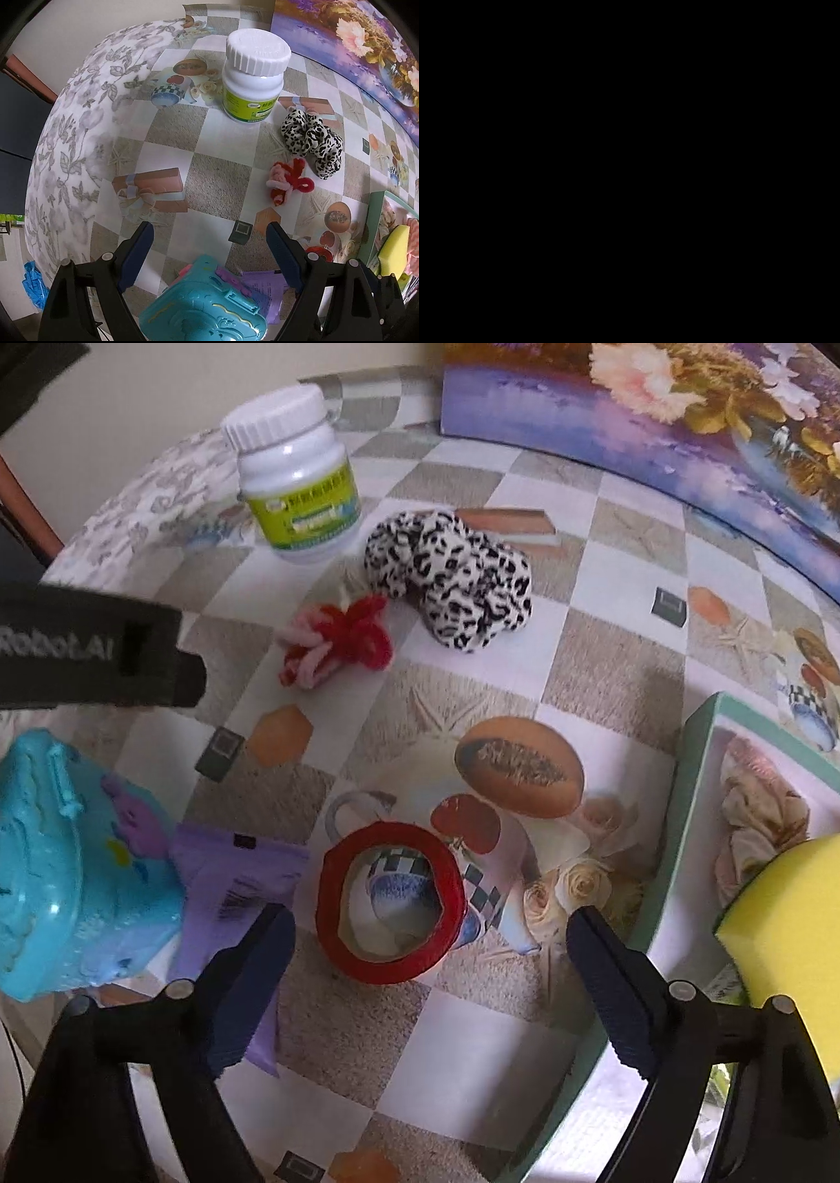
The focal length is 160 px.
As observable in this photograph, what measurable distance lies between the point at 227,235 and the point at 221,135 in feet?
0.369

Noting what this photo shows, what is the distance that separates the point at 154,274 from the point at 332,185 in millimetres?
250

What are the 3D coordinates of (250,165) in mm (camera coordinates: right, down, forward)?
(47, -17, 174)

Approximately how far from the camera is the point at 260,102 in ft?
0.414

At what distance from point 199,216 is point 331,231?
0.171 meters

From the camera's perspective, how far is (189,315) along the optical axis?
0.074m

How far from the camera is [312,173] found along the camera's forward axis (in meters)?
0.166

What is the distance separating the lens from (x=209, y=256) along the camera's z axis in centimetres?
15.8

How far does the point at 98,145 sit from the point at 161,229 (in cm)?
15.7

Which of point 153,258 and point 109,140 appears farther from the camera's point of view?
point 109,140

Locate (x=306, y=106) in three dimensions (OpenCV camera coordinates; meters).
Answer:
(0.139, -0.103, 0.178)

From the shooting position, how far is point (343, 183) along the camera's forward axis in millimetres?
159

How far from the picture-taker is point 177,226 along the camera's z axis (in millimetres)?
170

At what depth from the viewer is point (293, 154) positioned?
0.560ft

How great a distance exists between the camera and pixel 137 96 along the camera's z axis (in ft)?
0.664

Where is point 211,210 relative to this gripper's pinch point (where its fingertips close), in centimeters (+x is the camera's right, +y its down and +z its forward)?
(0.3, -0.2, 4.0)

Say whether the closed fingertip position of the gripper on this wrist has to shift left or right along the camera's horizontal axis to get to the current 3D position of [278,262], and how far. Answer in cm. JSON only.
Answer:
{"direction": "right", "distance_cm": 4.6}

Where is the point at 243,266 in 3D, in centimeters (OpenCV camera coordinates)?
(4.0, 9.6, 15.8)

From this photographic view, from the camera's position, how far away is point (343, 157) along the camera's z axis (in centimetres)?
16.4

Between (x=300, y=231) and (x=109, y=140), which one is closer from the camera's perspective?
(x=300, y=231)

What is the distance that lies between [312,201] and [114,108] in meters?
0.306

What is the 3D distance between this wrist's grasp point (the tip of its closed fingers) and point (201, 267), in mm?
40

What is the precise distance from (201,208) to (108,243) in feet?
0.455

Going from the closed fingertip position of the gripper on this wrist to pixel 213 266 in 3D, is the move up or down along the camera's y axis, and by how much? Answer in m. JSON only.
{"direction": "down", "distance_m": 0.043}
